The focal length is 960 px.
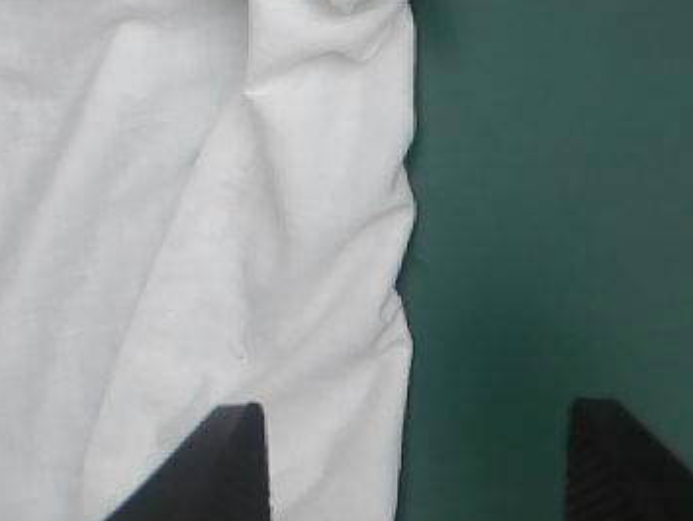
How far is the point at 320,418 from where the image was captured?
32.1cm

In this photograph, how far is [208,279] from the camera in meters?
0.325

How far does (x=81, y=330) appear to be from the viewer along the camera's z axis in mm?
343

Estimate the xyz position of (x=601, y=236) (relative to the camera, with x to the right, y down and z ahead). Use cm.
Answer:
(8.7, -0.8, 32.7)

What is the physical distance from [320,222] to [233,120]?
49 mm

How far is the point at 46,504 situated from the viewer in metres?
0.348

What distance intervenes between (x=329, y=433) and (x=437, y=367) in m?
0.044

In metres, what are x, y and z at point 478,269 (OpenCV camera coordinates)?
(0.046, 0.003, 0.332)

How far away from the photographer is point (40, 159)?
0.354m

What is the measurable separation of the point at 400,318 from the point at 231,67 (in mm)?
107

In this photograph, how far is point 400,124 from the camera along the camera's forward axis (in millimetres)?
322

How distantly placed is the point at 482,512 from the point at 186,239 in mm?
135

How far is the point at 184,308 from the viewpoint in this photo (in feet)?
1.068

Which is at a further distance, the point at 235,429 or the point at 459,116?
the point at 459,116

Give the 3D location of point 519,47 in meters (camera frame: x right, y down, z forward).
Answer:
(0.061, -0.075, 0.334)

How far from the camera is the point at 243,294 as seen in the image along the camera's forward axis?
324 millimetres

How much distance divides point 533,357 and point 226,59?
0.150m

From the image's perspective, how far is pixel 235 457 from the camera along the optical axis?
0.105 m

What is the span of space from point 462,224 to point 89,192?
13.2 cm

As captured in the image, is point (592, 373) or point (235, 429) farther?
point (592, 373)

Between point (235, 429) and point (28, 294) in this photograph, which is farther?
point (28, 294)
